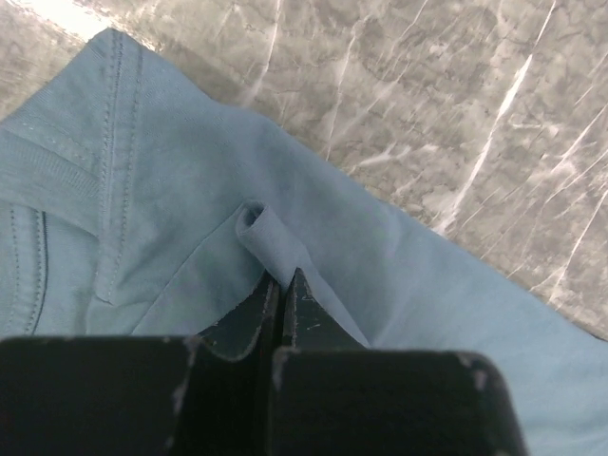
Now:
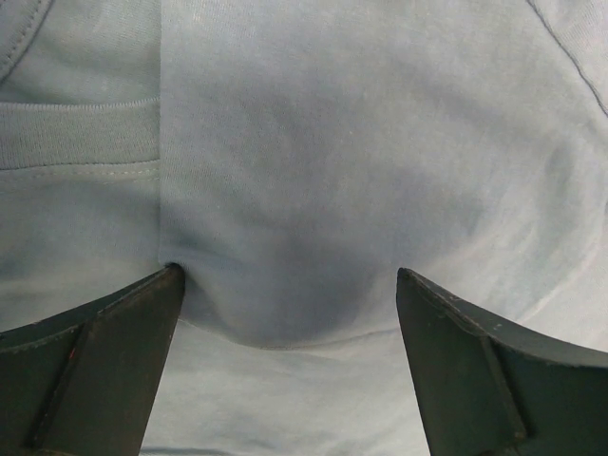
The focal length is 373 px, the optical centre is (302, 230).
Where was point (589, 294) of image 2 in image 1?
out of view
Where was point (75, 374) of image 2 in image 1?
on the gripper
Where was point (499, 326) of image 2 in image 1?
on the gripper
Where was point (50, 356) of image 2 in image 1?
on the gripper
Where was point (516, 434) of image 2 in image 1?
on the gripper
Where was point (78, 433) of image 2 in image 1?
on the gripper
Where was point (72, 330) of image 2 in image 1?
on the gripper
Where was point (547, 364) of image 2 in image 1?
on the gripper
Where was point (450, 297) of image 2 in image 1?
on the gripper
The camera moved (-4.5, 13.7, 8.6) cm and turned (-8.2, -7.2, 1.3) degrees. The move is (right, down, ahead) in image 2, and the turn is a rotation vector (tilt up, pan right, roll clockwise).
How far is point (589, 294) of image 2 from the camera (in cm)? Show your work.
In image 1: out of view, so can't triangulate
Estimated depth ~ 21.7 cm
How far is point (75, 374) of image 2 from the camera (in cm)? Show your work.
In image 1: it moves with the camera, so can't triangulate
Estimated depth ~ 8.0 cm
